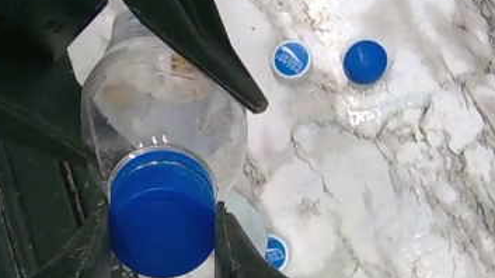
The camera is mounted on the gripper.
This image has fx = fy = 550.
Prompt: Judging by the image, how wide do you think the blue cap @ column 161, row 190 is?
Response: 27 millimeters

